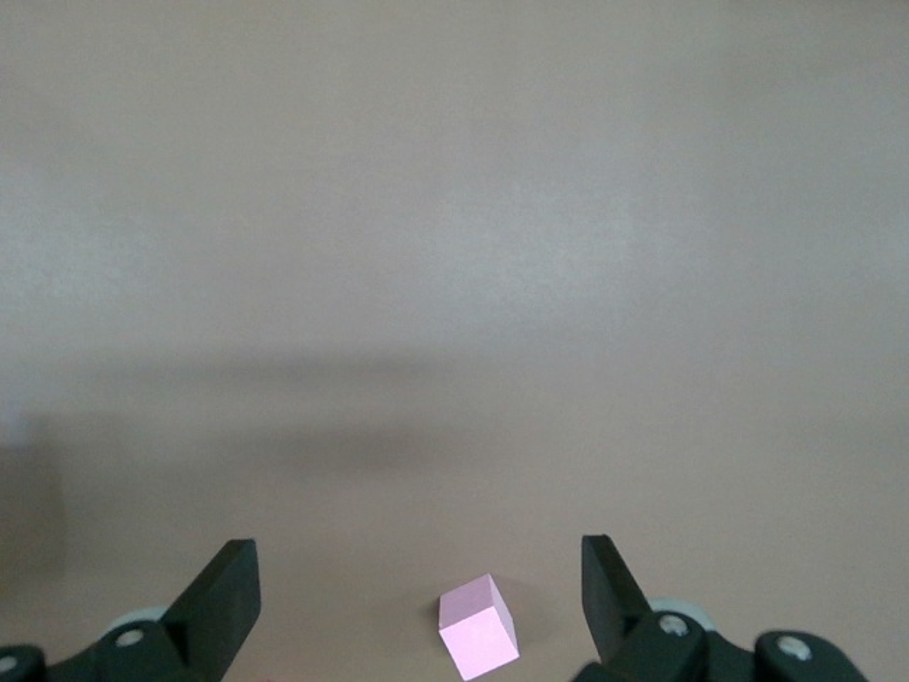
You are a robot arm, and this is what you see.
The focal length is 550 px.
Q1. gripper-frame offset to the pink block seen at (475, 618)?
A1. 1.2 inches right, 9.8 inches down, 13.4 inches forward

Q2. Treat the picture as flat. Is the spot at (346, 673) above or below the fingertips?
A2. below

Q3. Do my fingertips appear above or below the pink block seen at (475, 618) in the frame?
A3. above

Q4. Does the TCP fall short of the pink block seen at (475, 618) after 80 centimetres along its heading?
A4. no

